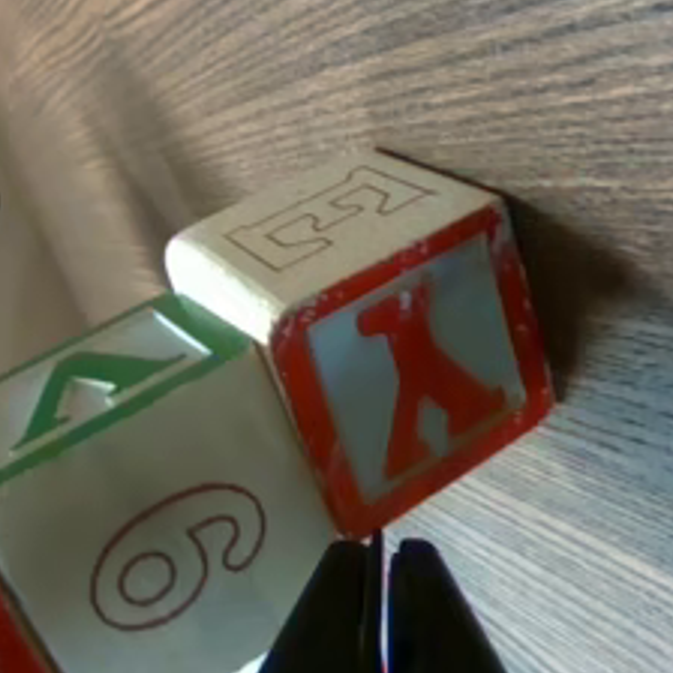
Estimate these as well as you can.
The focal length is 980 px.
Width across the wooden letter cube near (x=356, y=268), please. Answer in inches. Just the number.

1.1

